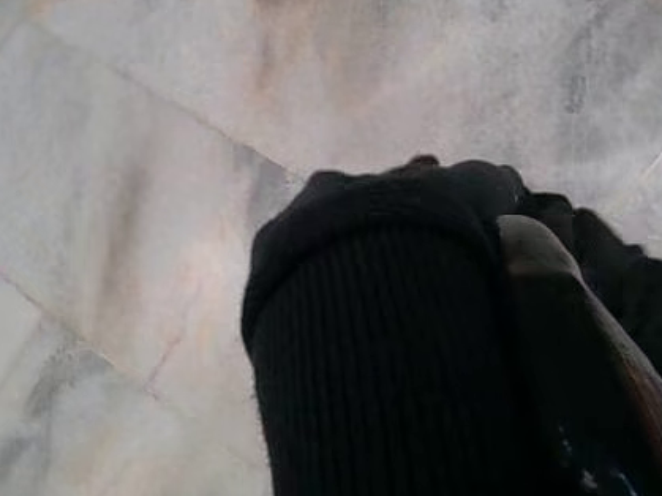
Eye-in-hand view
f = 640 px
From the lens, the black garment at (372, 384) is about 6.1 centimetres away.
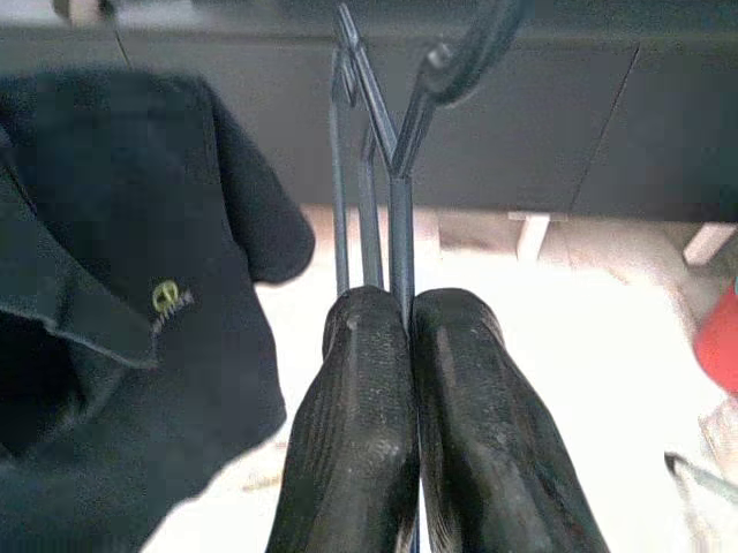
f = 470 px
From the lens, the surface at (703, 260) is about 105.1 centimetres away.
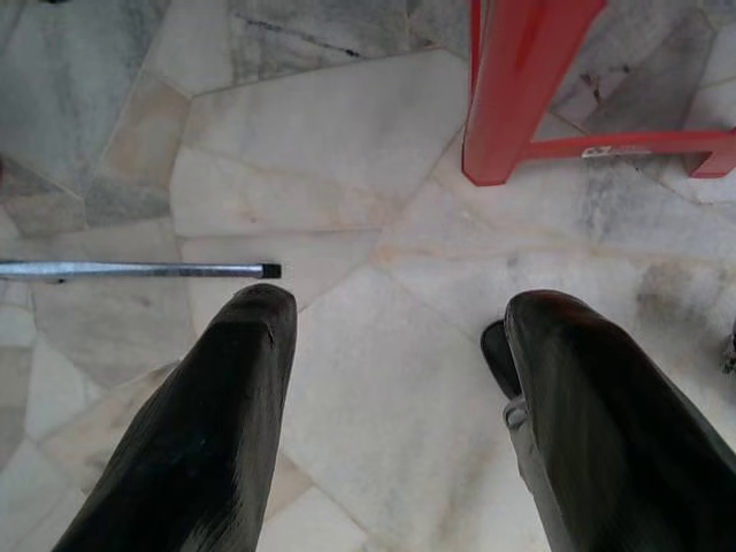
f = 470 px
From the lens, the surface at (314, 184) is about 71.4 centimetres away.
